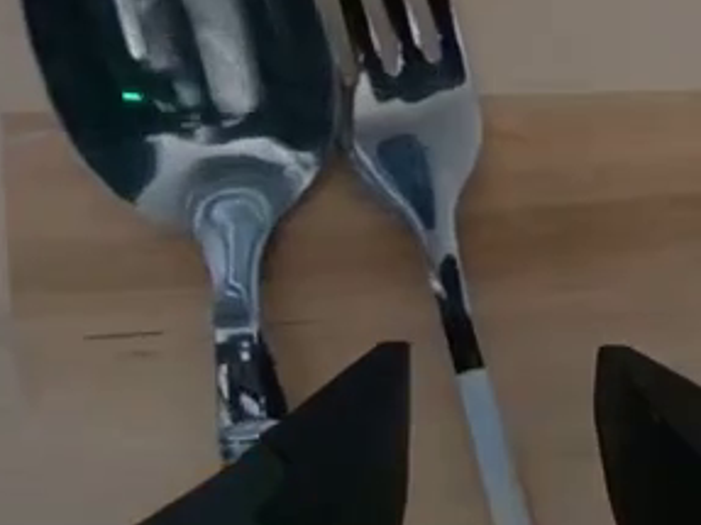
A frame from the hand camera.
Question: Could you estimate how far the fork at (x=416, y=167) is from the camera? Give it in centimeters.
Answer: About 10.7 centimeters.

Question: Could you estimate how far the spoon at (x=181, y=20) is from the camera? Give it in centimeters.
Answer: About 10.2 centimeters.

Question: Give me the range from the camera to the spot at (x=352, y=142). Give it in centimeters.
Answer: About 10.8 centimeters.

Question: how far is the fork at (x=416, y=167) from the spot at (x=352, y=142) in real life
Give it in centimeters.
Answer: About 0.9 centimeters.

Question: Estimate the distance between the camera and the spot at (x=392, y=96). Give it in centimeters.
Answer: About 10.7 centimeters.

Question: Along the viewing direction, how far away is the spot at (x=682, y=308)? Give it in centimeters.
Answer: About 10.7 centimeters.

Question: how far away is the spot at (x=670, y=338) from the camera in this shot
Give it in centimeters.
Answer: About 10.8 centimeters.

